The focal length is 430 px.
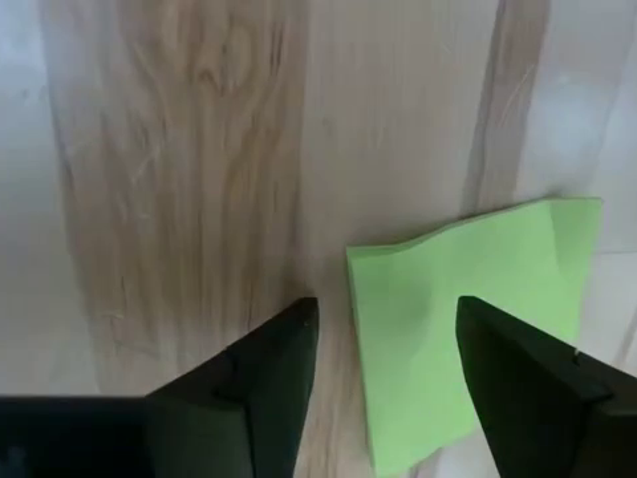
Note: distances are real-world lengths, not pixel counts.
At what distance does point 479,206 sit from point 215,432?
0.084 meters

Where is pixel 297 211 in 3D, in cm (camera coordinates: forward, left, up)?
(9.4, 0.4, 0.6)

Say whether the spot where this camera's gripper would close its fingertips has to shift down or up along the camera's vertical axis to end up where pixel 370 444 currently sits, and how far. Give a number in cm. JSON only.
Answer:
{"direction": "down", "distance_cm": 4.0}

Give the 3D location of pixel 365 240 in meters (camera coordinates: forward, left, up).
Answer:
(0.101, -0.011, 0.000)

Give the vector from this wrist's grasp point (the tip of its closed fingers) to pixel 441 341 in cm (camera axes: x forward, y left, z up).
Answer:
(0.6, -1.5, -0.8)

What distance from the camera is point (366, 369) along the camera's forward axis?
11.2 centimetres

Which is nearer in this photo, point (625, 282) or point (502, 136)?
point (502, 136)

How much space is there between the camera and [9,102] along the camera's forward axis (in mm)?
74

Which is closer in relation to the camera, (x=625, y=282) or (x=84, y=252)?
(x=84, y=252)

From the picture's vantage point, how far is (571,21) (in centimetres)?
9.5

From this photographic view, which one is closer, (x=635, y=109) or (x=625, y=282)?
(x=635, y=109)

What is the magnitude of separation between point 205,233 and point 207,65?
3.2 centimetres

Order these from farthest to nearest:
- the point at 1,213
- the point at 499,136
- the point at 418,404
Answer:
the point at 418,404, the point at 499,136, the point at 1,213

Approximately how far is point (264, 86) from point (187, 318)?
0.169 ft

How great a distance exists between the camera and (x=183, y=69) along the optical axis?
0.258 ft

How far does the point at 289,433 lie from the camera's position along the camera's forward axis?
81mm

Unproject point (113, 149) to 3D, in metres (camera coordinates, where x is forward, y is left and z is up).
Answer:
(0.080, 0.037, 0.016)

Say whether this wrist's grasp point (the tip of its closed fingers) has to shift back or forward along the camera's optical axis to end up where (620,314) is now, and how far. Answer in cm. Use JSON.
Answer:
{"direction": "forward", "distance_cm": 3.0}

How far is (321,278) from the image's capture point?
101mm

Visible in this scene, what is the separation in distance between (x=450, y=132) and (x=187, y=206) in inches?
2.35

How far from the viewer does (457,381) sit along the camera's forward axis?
0.403ft

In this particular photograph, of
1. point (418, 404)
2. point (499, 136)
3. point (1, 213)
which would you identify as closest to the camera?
point (1, 213)

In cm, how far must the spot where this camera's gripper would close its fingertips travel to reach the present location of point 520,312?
4.2

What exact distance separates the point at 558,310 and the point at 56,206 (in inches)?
5.15

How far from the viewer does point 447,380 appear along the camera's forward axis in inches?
4.77

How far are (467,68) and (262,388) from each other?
78 mm

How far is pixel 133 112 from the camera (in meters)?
0.079
